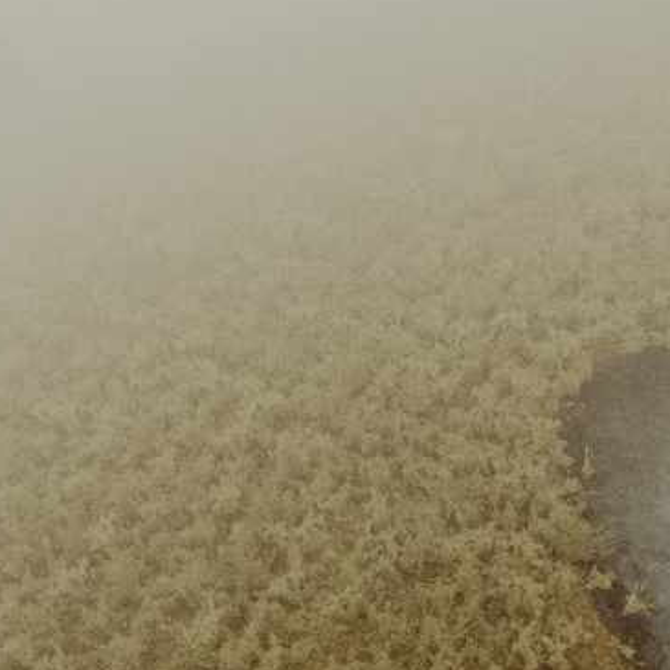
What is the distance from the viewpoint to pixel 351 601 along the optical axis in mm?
5950

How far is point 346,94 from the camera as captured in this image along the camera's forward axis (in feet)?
69.7

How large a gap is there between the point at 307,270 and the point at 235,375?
2899mm

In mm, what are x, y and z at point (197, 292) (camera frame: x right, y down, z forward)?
(-2981, -821, 12977)

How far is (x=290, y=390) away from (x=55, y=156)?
16502 millimetres

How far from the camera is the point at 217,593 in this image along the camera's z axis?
663 centimetres

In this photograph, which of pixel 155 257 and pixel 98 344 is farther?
pixel 155 257

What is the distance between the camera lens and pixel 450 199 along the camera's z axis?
13948mm

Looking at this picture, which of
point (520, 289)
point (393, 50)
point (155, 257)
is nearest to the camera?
point (520, 289)

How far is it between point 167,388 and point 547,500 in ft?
21.3

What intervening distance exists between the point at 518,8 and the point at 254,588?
29.3 metres

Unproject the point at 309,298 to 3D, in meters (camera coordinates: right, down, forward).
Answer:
(-0.49, -0.62, 11.40)

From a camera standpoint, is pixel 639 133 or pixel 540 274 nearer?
pixel 540 274

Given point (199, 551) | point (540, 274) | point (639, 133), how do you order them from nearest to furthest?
point (199, 551) < point (540, 274) < point (639, 133)

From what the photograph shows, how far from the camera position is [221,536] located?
748 cm

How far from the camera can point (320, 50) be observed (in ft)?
92.0

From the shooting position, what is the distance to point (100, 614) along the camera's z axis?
6344mm

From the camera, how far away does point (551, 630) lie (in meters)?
5.72

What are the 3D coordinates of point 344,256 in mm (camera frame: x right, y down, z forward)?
(192, -1611, 13194)

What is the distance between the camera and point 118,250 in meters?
15.4

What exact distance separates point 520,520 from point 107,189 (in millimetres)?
15748

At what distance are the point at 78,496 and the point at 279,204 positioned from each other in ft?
29.6

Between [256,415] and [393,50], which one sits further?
[393,50]
